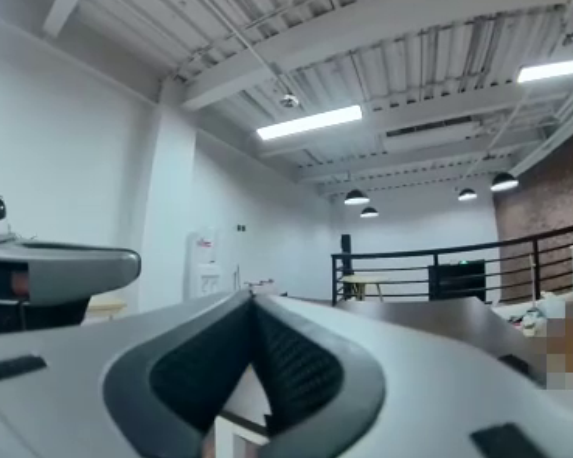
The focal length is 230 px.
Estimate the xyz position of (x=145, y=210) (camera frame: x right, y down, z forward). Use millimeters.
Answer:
(-1343, -127, 2002)

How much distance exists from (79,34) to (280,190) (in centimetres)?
430.0

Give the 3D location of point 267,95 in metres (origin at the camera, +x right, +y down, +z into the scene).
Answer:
(-0.212, -1.735, 2.719)

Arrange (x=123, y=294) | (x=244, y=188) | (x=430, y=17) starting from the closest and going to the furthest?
(x=430, y=17)
(x=123, y=294)
(x=244, y=188)

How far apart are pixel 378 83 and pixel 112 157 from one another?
3.213 metres

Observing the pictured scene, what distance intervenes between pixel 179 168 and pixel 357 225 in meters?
5.422

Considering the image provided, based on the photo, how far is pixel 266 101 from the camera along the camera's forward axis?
287.1 cm

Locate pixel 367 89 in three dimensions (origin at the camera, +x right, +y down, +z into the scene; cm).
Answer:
(112.0, -175.6, 265.6)

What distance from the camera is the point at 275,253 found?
4.751 m

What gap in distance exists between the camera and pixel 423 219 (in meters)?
5.981

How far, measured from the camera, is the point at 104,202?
5.992 feet

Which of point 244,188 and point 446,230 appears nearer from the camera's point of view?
point 244,188

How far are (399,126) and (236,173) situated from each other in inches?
102.87

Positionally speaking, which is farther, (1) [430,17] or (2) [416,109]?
(2) [416,109]

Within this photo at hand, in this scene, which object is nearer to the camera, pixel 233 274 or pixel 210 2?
pixel 210 2

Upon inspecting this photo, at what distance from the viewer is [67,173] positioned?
1474mm

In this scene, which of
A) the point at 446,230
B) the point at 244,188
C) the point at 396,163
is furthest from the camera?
the point at 446,230

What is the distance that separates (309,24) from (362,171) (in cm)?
391.9

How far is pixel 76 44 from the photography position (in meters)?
1.180

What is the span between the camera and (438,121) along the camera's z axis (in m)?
3.133

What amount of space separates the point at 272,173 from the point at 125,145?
10.118 feet

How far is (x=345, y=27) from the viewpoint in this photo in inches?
55.59

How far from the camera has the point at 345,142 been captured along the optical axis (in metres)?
4.330
